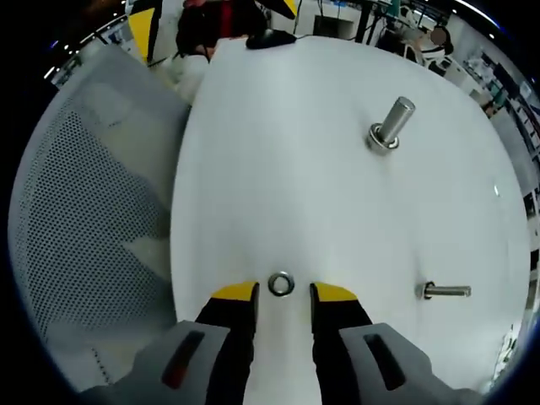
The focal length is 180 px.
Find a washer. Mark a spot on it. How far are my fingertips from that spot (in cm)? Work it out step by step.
Where the fingertips would meet: pixel (281, 288), depth: about 12.5 cm
Washer: pixel (280, 284), depth: about 12.2 cm
Forward = object depth - fingertip depth = 12.2 - 12.5 = -0.3 cm
Right of the fingertips: about -0.1 cm
Down from the fingertips: about -0.5 cm
Straight-line distance = sqrt(forward^2 + right^2 + down^2) = sqrt((-0.3)^2 + (-0.1)^2 + (-0.5)^2) = 0.6 cm
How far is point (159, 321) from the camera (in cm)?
11.3
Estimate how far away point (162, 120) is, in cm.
16.5
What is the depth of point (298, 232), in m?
0.135
